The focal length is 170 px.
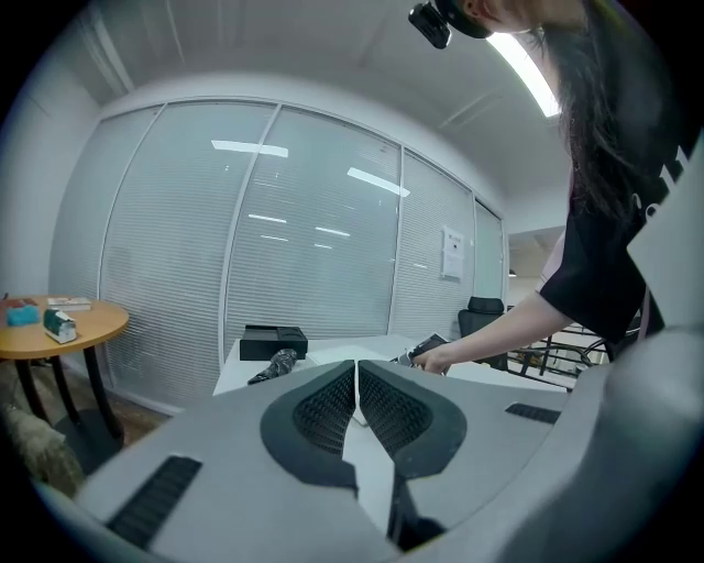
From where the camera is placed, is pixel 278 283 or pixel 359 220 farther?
pixel 359 220

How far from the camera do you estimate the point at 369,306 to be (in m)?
1.080

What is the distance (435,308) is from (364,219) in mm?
915

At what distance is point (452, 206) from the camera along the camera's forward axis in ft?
4.561

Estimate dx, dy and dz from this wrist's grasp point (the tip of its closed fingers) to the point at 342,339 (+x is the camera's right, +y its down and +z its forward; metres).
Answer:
(-0.066, 0.281, 0.819)

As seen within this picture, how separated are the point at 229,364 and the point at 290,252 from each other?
0.644m

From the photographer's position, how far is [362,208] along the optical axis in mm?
1056

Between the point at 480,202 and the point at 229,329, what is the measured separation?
2.678 meters

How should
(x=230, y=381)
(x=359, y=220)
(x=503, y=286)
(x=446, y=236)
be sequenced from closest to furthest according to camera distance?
(x=230, y=381)
(x=359, y=220)
(x=446, y=236)
(x=503, y=286)

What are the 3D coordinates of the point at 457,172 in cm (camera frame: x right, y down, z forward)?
(113.7, -119.6, 144.2)

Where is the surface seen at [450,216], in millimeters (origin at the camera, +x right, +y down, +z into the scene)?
(919, -618, 1374)

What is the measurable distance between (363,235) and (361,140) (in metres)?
0.789

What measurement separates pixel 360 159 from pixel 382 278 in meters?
0.879

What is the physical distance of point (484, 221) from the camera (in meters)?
1.647

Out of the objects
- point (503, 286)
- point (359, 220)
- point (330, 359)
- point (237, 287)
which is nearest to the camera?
point (330, 359)

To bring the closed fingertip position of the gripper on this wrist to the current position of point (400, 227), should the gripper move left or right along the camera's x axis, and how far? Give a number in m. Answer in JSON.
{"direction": "right", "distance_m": 0.345}

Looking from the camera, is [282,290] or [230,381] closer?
[230,381]

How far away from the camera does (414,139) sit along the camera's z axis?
1227 millimetres

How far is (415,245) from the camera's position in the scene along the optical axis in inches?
47.70

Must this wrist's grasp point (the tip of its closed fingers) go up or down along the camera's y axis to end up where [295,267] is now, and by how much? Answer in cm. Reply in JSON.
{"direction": "up", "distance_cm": 13.2}

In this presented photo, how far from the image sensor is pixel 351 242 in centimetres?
103.3

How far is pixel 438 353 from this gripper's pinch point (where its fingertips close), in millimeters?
236

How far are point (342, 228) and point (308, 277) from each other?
1.225ft

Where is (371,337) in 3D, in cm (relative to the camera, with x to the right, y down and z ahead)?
(11.8, 35.4, 102.4)

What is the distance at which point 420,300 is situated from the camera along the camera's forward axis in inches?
48.72

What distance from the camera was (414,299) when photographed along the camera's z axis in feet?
3.982
